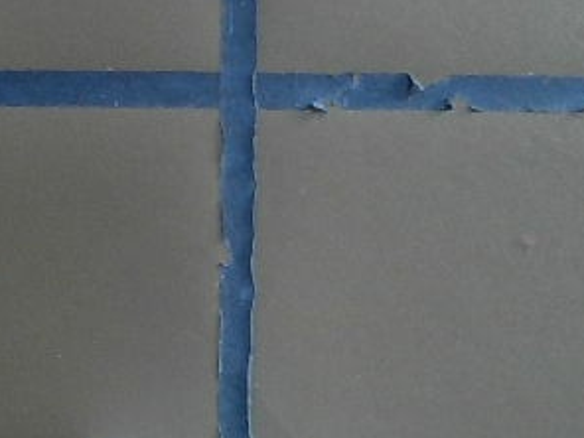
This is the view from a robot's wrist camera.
Tell me the distance from the viewpoint to the spot at (119,261).
1: 0.11 m
2: 0.53 m
3: 0.24 m

3: 0.24 m

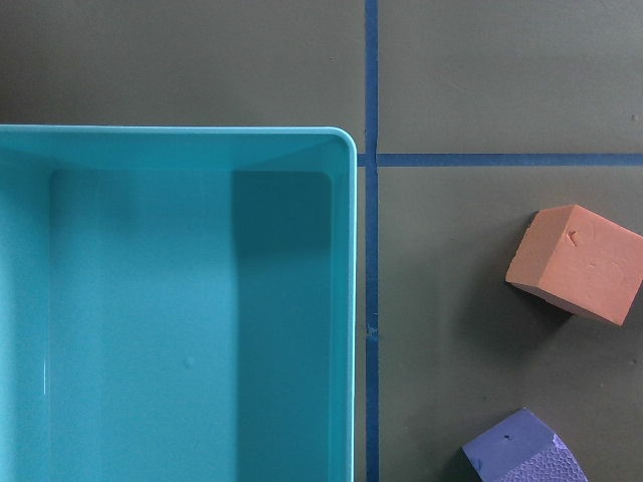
Tell me the distance from the viewpoint to the spot at (164,205).
1: 0.18 m
2: 0.73 m
3: 1.47 m
4: 0.36 m

4: 0.36 m

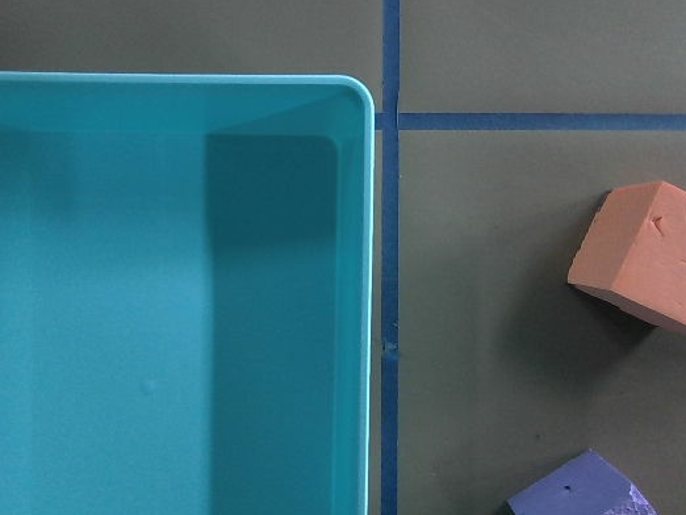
Tell me the distance from the viewpoint to the spot at (443,285).
1: 0.20 m
2: 1.19 m
3: 0.66 m
4: 0.37 m

4: 0.37 m

